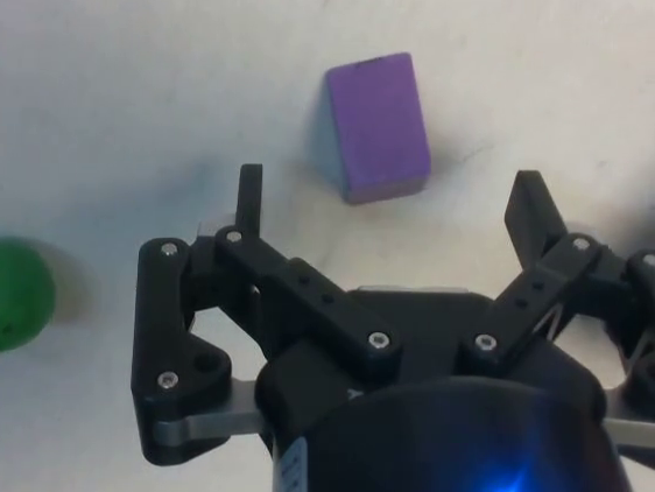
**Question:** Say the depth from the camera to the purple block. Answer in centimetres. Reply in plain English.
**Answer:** Estimated at 23.6 centimetres.

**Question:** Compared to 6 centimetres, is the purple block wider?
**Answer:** no

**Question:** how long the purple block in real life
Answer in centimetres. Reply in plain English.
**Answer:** 5.1 centimetres, roughly.

